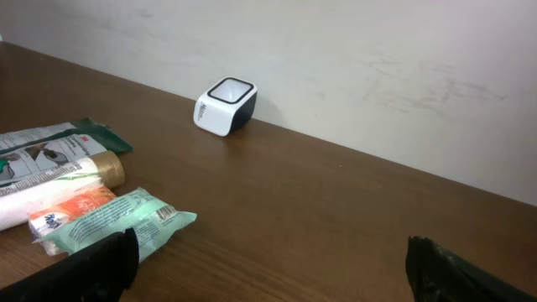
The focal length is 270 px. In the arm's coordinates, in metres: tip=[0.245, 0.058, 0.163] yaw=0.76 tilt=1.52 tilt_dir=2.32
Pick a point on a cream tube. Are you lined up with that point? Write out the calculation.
Cream tube: pixel (49, 188)
Going straight down, the gripper lands: below the picture
Offset right in the picture ≈ -0.210 m
Offset up in the picture ≈ 0.164 m
Picture right, in the arm's axes = (cos(yaw), sin(yaw)) = (cos(0.76), sin(0.76)) = (0.725, 0.689)
Picture up, in the arm's axes = (-sin(yaw), cos(yaw)) = (-0.689, 0.725)
Move = offset right × picture right + offset up × picture up = -0.210 × (0.725, 0.689) + 0.164 × (-0.689, 0.725) = (-0.265, -0.026) m
Target = tip + move = (0.245, 0.058) + (-0.265, -0.026) = (-0.020, 0.032) m
Distance to move = √((-0.265)² + (-0.026)²) = 0.266 m
Lined up (within 0.02 m)? 0.266 ≥ 0.02, so no
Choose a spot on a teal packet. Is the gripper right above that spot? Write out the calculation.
Teal packet: pixel (137, 210)
Going straight down, the gripper lands: below the picture
Offset right in the picture ≈ -0.114 m
Offset up in the picture ≈ 0.154 m
Picture right, in the arm's axes = (cos(yaw), sin(yaw)) = (cos(0.76), sin(0.76)) = (0.725, 0.689)
Picture up, in the arm's axes = (-sin(yaw), cos(yaw)) = (-0.689, 0.725)
Move = offset right × picture right + offset up × picture up = -0.114 × (0.725, 0.689) + 0.154 × (-0.689, 0.725) = (-0.189, 0.033) m
Target = tip + move = (0.245, 0.058) + (-0.189, 0.033) = (0.056, 0.091) m
Distance to move = √((-0.189)² + 0.033²) = 0.192 m
Lined up (within 0.02 m)? 0.192 ≥ 0.02, so no
